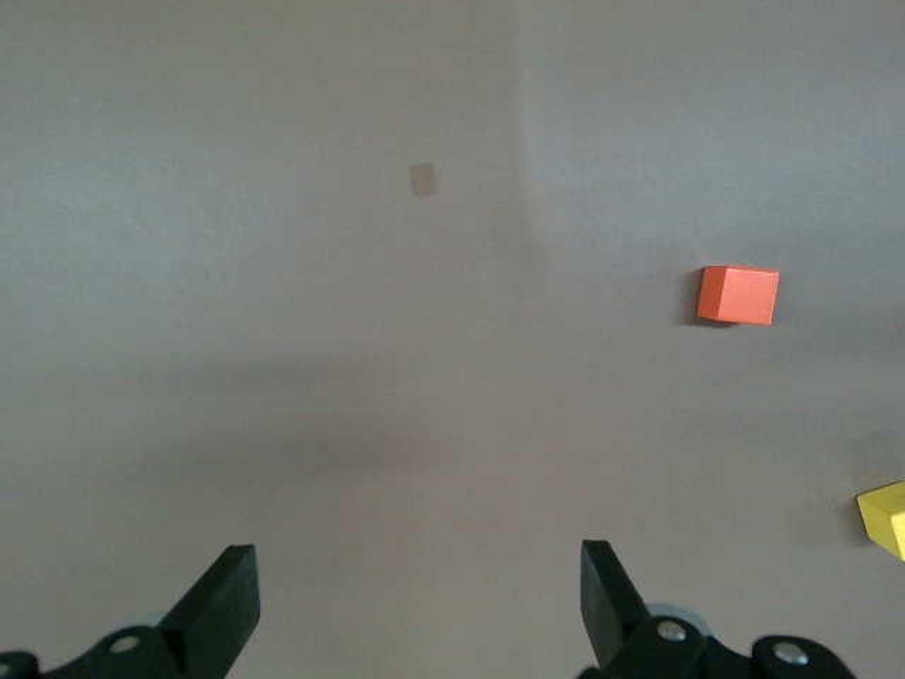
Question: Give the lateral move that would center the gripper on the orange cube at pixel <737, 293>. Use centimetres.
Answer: right: 25.9 cm

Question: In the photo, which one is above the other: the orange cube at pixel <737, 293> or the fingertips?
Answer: the orange cube at pixel <737, 293>

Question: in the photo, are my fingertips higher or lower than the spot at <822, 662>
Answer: higher

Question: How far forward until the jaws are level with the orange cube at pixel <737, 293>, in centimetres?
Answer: 32.9 cm

